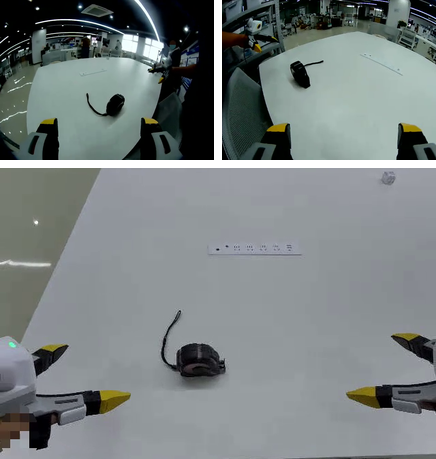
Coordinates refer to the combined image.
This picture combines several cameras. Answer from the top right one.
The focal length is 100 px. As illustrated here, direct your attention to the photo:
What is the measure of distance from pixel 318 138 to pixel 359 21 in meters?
6.264

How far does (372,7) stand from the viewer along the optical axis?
432.3 centimetres

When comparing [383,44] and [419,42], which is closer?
[383,44]

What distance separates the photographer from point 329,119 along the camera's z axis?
275mm

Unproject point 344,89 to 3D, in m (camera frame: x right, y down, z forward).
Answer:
(0.058, 0.035, 0.363)

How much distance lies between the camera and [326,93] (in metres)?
0.351

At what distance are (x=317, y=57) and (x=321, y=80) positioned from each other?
217mm

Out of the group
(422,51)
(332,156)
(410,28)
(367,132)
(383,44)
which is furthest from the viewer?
(410,28)

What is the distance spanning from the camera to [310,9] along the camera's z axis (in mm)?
4950

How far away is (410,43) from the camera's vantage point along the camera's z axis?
1.771m

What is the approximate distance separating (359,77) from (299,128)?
31.5 centimetres

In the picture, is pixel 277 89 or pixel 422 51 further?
pixel 422 51

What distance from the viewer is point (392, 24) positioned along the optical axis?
3706mm

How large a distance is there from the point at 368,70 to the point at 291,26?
4.570 m

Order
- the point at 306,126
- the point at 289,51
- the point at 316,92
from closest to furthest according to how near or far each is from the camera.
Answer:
1. the point at 306,126
2. the point at 316,92
3. the point at 289,51

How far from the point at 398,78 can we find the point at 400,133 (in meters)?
0.417

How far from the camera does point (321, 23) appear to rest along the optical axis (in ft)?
13.112

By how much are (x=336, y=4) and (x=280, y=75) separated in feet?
21.018

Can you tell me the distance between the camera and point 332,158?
186 millimetres

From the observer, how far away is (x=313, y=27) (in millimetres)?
4485

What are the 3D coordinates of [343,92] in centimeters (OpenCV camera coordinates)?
(5.2, 4.6, 35.1)

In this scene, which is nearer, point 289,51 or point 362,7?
point 289,51

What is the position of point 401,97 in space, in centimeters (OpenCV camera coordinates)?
(28.3, 7.2, 30.2)
